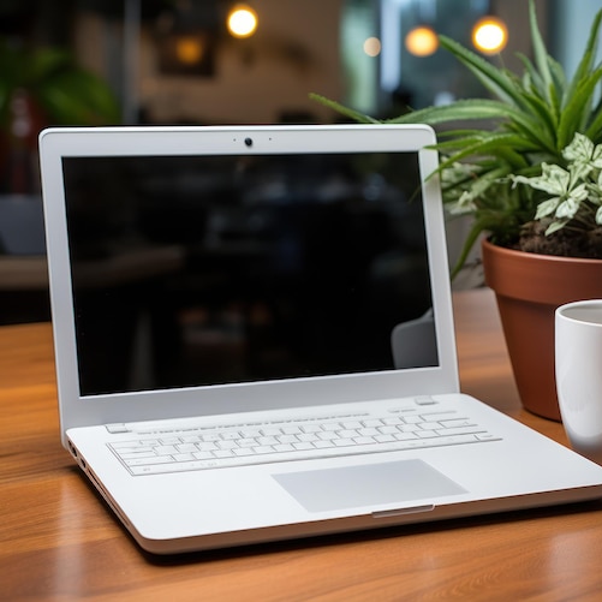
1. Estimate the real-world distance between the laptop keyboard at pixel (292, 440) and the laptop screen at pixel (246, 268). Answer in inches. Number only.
5.4
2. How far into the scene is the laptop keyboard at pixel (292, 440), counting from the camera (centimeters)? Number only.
103.9
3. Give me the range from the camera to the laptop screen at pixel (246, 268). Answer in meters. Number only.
1.105
